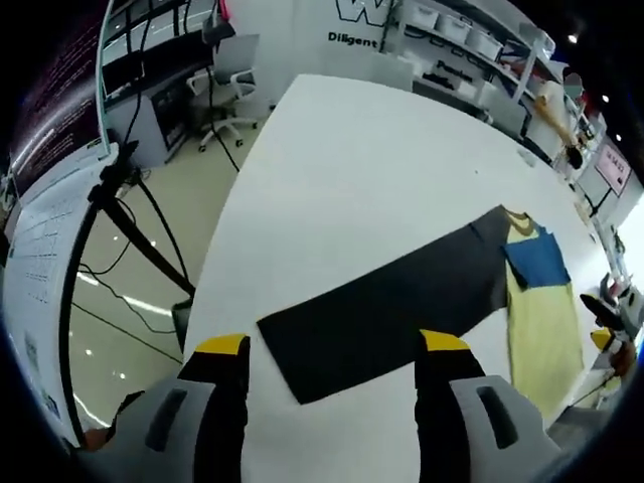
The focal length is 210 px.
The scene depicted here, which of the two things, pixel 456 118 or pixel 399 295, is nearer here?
pixel 399 295

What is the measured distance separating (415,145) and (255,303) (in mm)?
429

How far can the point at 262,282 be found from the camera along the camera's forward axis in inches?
8.06

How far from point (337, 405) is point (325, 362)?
4.3cm

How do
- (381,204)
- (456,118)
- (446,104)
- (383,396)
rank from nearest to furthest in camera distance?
(383,396), (381,204), (456,118), (446,104)

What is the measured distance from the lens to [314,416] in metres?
0.14

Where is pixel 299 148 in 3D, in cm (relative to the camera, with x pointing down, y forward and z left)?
(-15.9, 33.9, 4.7)

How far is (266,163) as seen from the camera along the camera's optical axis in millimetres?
307

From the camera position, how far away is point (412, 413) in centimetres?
14.3

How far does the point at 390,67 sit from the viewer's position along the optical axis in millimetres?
710

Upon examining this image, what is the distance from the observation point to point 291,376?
6.21 inches

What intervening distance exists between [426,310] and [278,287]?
157 mm

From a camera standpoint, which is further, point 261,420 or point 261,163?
point 261,163

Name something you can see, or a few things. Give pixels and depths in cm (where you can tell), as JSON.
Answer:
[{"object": "dark grey sleeve", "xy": [392, 302], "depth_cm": 20.7}, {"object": "tripod stand", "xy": [134, 233]}, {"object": "white table", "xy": [332, 141], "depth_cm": 36.3}, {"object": "office chair", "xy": [231, 81], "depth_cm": 107.0}]

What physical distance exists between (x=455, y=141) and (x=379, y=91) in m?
0.37

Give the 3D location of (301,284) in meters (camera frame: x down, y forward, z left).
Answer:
(0.042, 0.209, 0.026)

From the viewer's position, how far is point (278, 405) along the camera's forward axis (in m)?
0.14

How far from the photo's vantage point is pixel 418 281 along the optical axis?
0.22m
